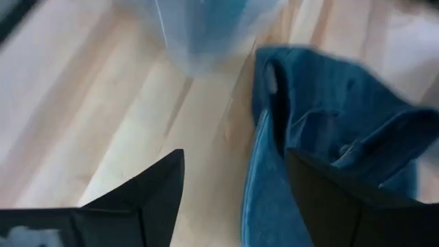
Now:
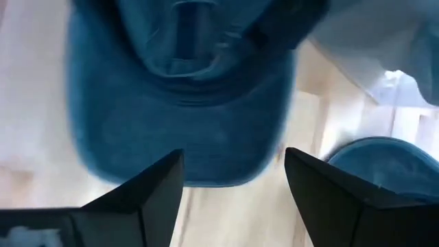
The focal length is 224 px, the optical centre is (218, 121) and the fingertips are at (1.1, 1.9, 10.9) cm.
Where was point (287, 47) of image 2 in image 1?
[411, 156]
